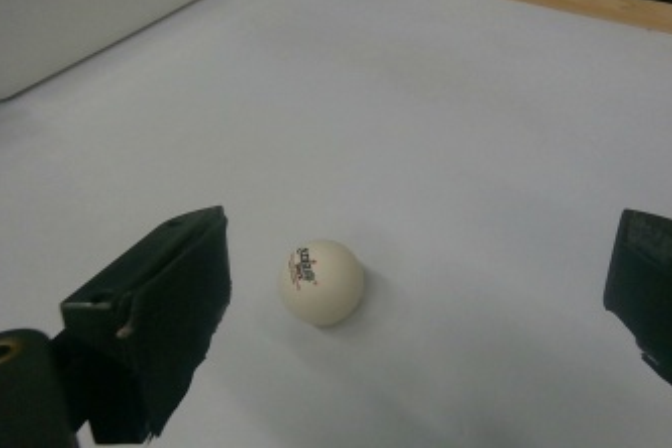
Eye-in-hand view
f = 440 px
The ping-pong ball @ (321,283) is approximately 4 cm in width.
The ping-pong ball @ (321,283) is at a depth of 19 cm.
